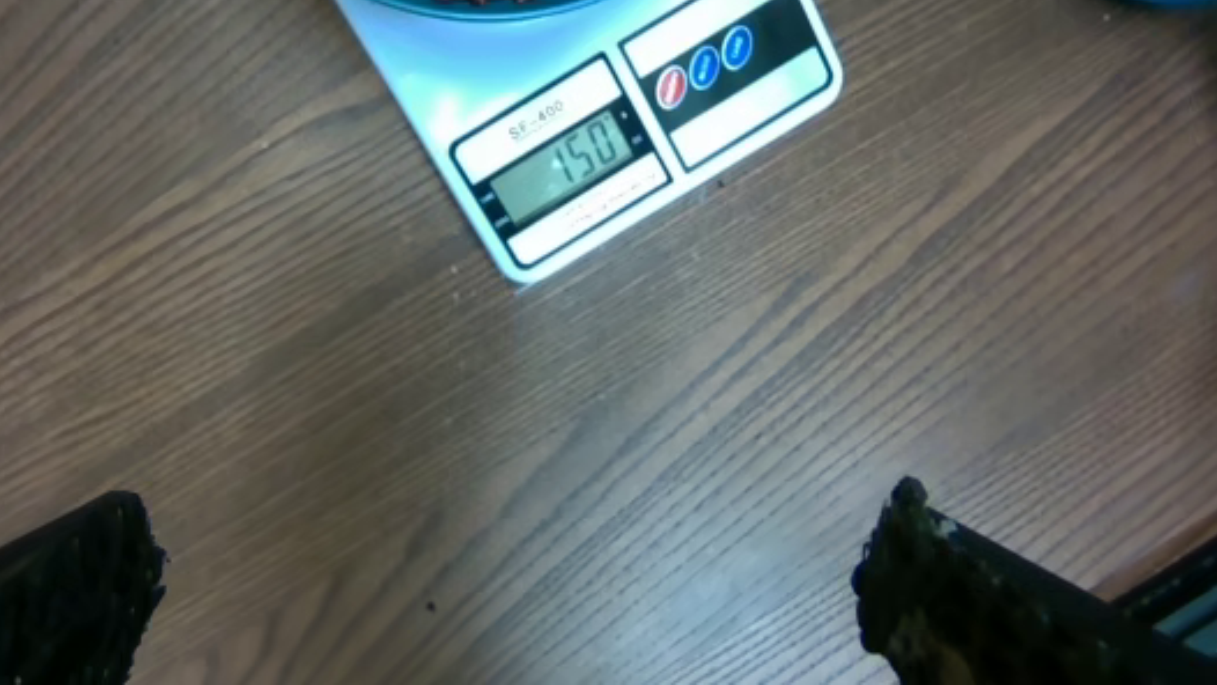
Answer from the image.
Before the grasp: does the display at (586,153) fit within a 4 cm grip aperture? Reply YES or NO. YES
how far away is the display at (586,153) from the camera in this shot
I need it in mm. Approximately 286 mm.
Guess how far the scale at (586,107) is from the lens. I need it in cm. I'd say 28.0 cm.
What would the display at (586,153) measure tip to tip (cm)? About 5.4 cm.
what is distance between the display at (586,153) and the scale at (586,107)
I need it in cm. Close to 1.7 cm.
